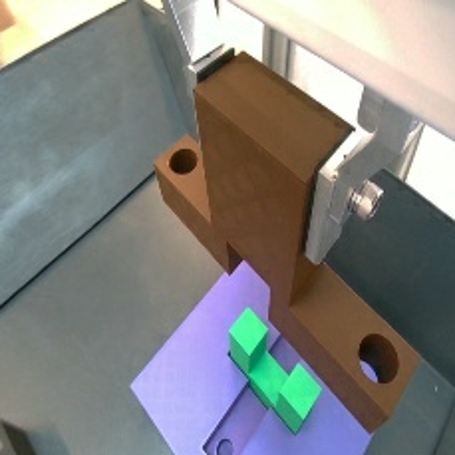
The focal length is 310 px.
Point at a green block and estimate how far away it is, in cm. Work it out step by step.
Pixel: (299, 394)
Endpoints: (283, 419), (309, 377)
Apparent size = sqrt((309 - 283)**2 + (419 - 377)**2) = 49 px
Actual size ~ 4.9 cm
Distance = focal length * actual size / apparent size = 310 * 4.9 / 49 = 31.0 cm
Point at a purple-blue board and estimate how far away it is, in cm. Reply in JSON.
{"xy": [237, 454], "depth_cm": 34.5}
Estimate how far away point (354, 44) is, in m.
0.071
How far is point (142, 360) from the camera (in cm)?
42.2
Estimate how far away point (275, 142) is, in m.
0.113
